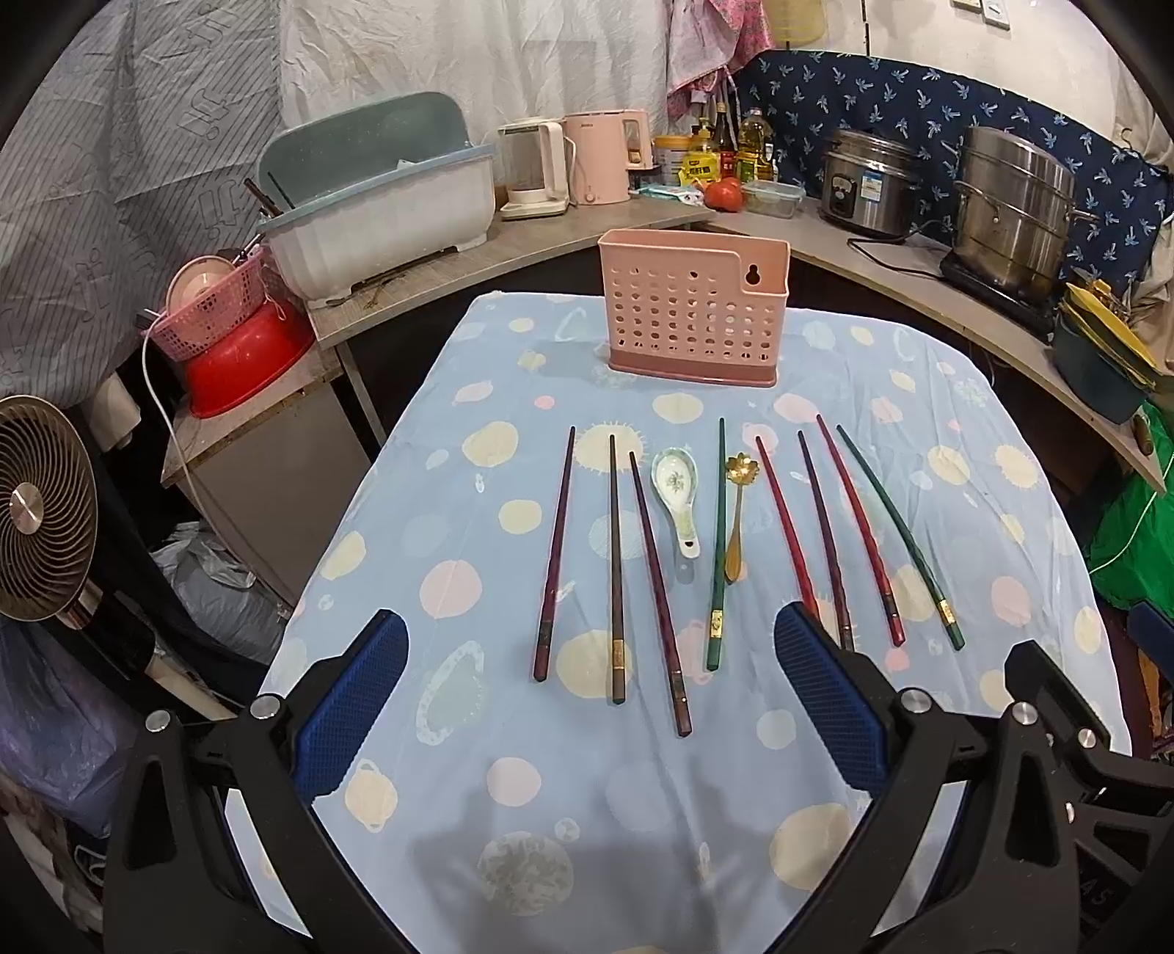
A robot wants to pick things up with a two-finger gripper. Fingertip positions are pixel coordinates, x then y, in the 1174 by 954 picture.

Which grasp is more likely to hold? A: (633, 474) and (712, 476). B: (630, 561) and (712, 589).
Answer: A

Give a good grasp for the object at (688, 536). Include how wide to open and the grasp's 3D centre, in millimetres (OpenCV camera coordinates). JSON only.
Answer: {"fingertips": [[660, 522], [699, 522]], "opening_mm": 30, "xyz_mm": [68, 34, 328]}

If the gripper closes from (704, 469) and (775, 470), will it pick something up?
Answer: No

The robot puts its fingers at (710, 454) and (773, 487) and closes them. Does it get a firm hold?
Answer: Yes

